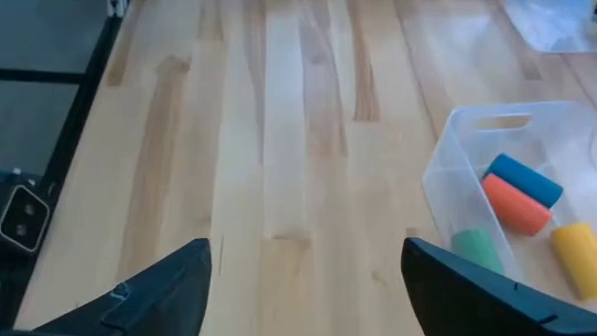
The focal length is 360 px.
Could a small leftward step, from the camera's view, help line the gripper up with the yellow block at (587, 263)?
no

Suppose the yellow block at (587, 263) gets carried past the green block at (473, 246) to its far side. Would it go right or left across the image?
left

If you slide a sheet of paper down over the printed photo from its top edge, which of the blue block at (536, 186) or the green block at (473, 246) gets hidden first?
the blue block

